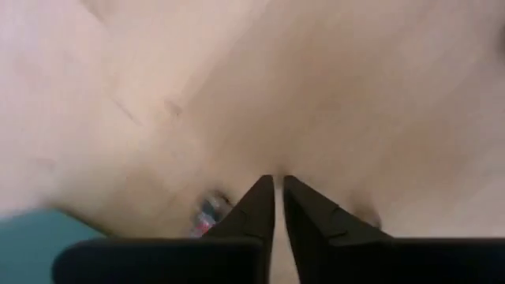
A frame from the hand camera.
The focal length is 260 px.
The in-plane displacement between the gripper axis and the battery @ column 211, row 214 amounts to three centimetres to the left and two centimetres down.
